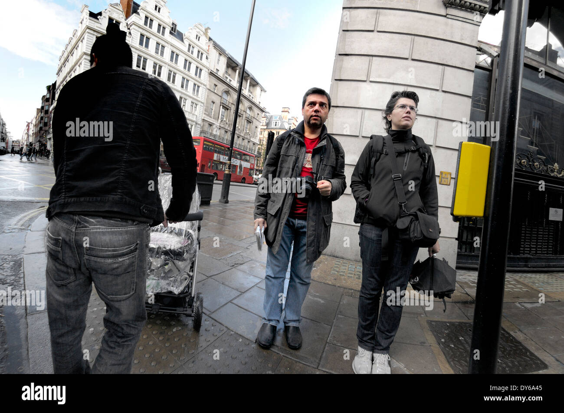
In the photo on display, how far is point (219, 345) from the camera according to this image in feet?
7.14

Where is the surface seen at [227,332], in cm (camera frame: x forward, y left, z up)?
(237, 53, -122)

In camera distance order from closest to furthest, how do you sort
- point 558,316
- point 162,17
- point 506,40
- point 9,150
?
point 506,40 < point 558,316 < point 162,17 < point 9,150

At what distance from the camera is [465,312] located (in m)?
3.46

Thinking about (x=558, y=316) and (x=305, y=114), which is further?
(x=558, y=316)

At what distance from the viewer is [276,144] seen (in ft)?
8.18

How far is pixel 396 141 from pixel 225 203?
9098mm

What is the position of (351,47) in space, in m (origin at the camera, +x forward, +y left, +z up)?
(5.30, -1.49, 3.43)

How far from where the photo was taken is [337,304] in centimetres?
326

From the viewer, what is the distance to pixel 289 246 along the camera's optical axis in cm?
244

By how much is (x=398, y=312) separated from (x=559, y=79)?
943cm

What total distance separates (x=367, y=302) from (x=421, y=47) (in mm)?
5487

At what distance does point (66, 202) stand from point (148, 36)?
52452mm

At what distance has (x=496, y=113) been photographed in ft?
6.11

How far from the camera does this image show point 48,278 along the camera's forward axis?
4.05ft

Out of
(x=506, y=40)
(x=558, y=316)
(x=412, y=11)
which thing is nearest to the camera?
(x=506, y=40)

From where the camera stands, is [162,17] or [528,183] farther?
[162,17]

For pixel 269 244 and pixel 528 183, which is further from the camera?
pixel 528 183

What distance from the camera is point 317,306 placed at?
3.14m

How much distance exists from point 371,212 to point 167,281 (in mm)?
1939

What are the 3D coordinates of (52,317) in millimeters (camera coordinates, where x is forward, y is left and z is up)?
(1217, 1135, -550)

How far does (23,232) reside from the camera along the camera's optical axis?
4434mm
